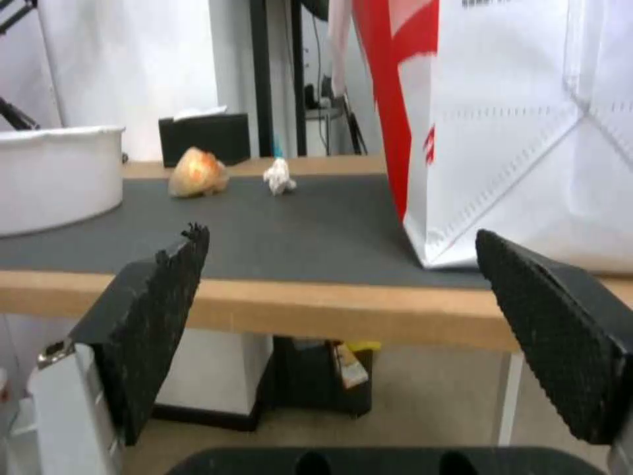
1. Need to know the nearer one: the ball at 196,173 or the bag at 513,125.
That's the bag.
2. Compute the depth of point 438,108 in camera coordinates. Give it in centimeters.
I'd say 25 centimeters.
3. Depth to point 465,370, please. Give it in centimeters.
Maybe 138 centimeters.
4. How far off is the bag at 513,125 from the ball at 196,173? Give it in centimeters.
The distance is about 45 centimeters.
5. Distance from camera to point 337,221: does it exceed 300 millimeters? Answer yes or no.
yes
